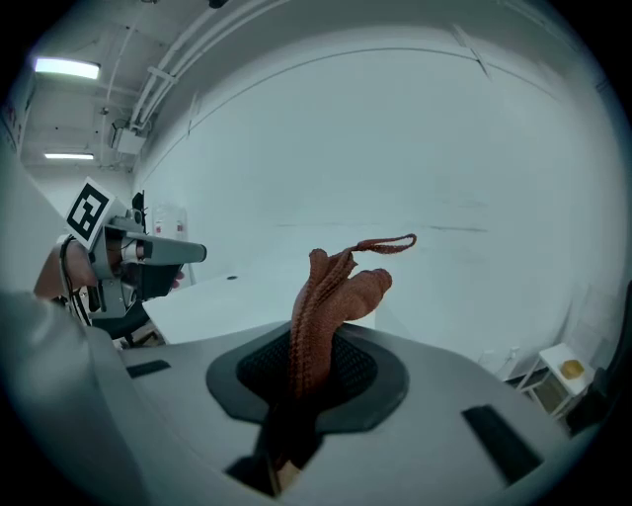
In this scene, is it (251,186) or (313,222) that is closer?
(313,222)

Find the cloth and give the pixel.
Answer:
(325, 306)

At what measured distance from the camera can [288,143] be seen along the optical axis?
0.72m

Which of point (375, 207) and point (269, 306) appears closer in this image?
point (269, 306)

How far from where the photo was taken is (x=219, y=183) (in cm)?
94.9

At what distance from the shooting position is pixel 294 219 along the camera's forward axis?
2.500ft

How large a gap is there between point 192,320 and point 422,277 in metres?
0.93

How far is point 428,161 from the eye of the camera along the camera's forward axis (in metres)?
0.50

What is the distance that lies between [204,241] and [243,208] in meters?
0.55

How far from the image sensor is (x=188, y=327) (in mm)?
367

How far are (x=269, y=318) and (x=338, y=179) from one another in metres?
0.65

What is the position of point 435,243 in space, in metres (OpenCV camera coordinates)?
(0.517, -0.022, 0.538)

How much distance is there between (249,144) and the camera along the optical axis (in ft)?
2.68

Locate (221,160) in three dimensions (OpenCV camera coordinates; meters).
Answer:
(-0.701, -0.663, 0.921)

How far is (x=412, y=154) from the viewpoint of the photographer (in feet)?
1.72

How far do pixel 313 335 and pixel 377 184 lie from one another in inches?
26.67

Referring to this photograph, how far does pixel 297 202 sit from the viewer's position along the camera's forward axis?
0.74 meters

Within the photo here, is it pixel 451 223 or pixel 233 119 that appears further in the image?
pixel 233 119
